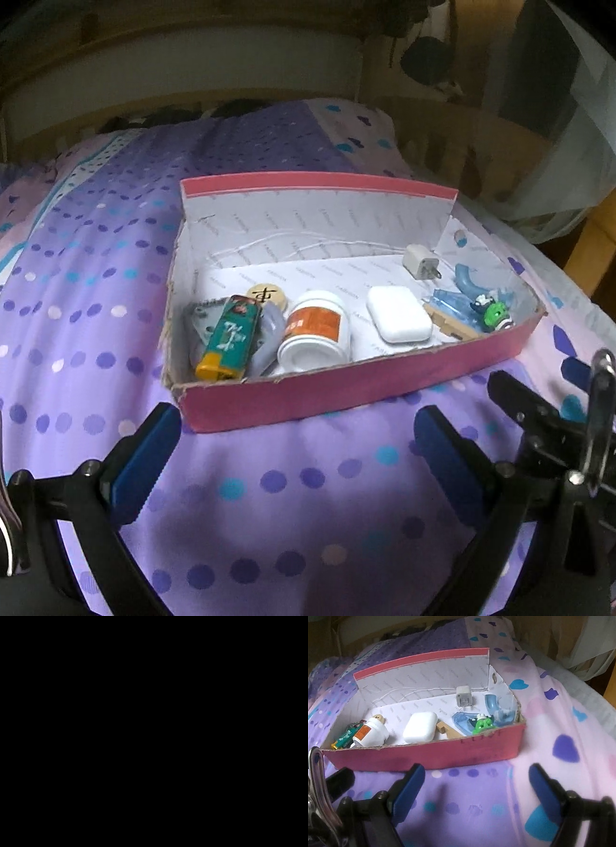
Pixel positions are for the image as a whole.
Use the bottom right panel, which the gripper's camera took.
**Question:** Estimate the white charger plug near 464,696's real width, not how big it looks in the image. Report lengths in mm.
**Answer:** 27

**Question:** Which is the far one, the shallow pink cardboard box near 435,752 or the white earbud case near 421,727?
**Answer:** white earbud case

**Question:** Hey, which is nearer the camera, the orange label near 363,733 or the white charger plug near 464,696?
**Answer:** orange label

